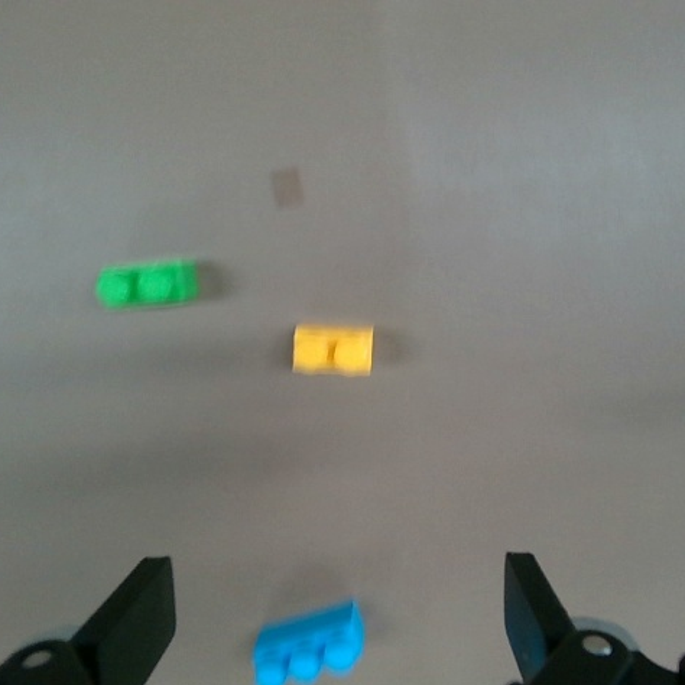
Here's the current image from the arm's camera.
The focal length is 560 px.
How wide do my fingers need to spread to hold the yellow block? I need it in cm. Roughly is fine.
Answer: About 4 centimetres, judging by the image.
What's the depth of the yellow block in this frame? I need it in cm. Roughly is fine.
Answer: Roughly 45 centimetres from the viewpoint.
The yellow block — how long is it? I need it in cm. Roughly is fine.
Answer: It's 6 centimetres long.
